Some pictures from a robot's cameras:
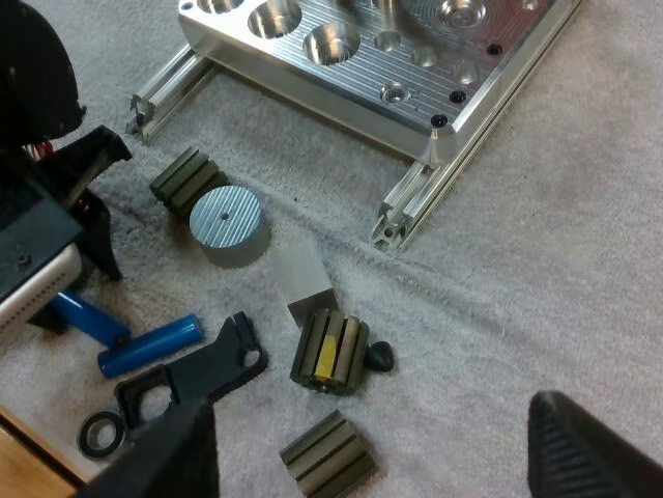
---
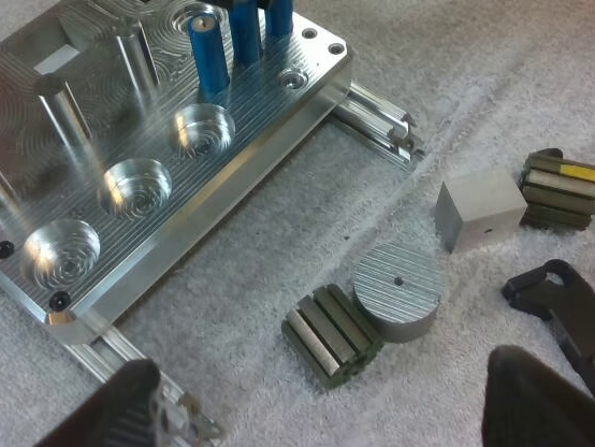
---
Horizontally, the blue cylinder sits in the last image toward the left.
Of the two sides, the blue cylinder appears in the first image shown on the left.
